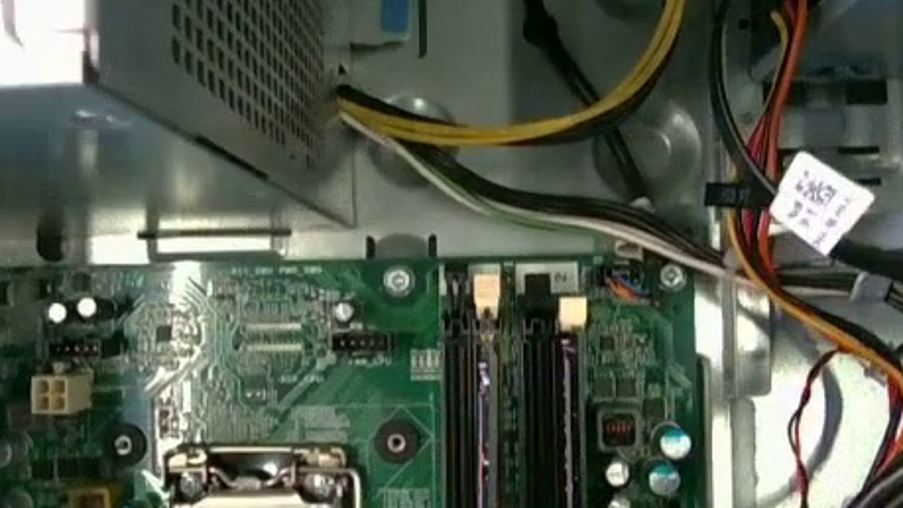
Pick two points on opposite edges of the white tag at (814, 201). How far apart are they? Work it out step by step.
Actual size ≈ 1.3 cm
Edges: (781, 180), (850, 225)
Size in the image = √((850 − 781)² + (225 − 180)²) = 82 px
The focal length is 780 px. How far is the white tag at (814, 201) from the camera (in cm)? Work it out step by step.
Distance from the camera = focal length × actual size / size in the image = 780 × 1.3 / 82 = 12.4 cm
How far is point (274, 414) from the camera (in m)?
0.21
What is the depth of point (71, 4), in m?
0.07
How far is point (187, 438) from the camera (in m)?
0.21
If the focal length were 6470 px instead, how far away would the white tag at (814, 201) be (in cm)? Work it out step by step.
Distance from the camera = focal length × actual size / size in the image = 6470 × 1.3 / 82 = 102.6 cm
